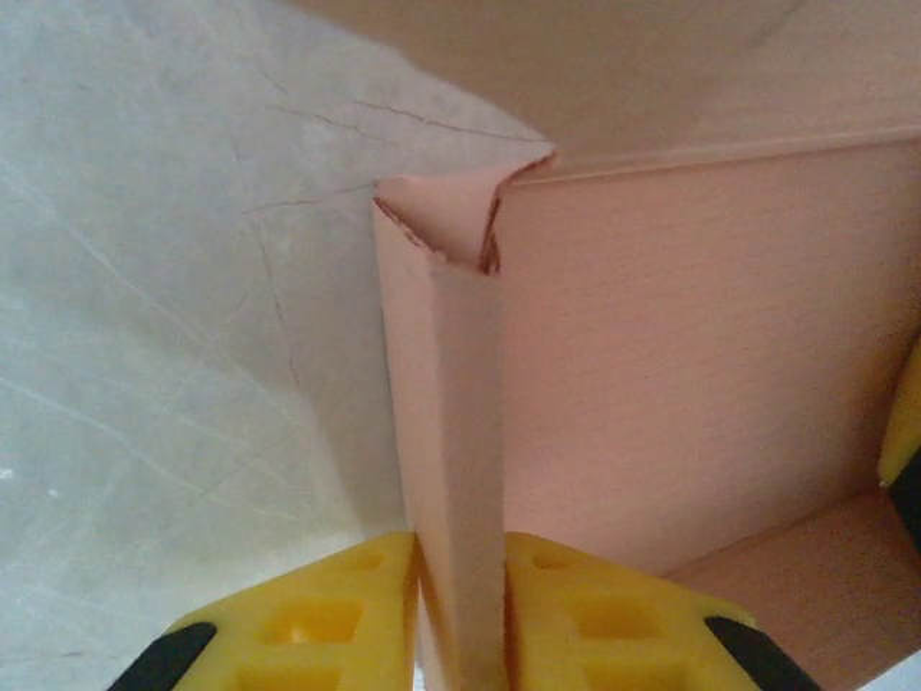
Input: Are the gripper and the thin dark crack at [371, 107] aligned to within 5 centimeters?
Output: No.
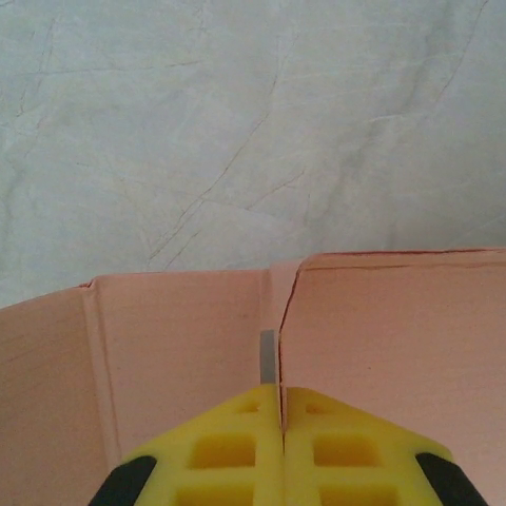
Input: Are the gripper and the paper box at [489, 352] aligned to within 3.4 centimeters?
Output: No.
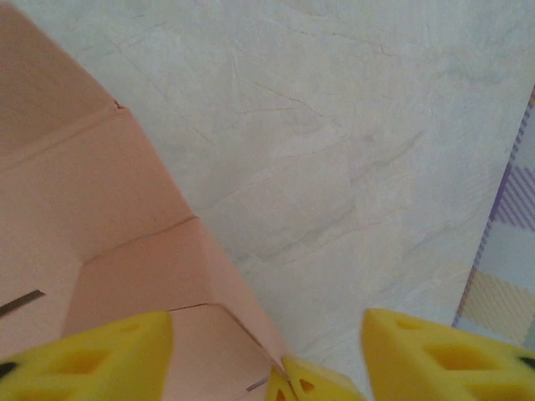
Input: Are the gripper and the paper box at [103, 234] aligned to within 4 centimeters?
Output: No.
